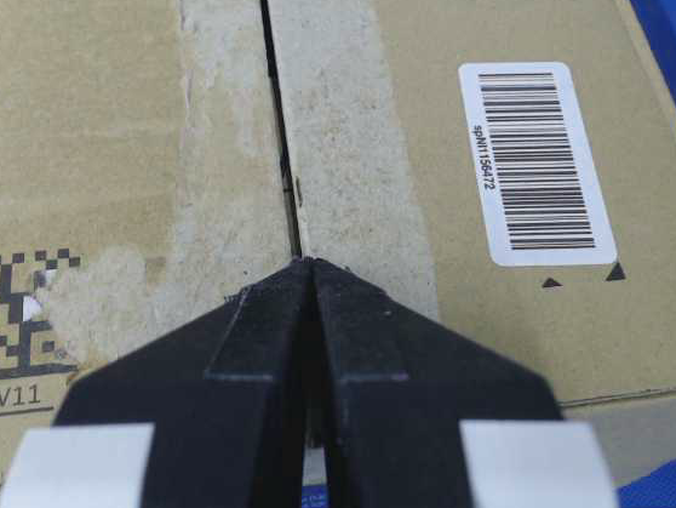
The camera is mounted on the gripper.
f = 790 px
Check: the spot at pixel (213, 298) nearer than 90 millimeters to camera? Answer: no
How far do you reckon the spot at pixel (213, 298) is from the spot at pixel (275, 348)? [millimetres] Number only. Answer: 63
The spot at pixel (201, 344) — depth? [millimetres] Number only. Answer: 109
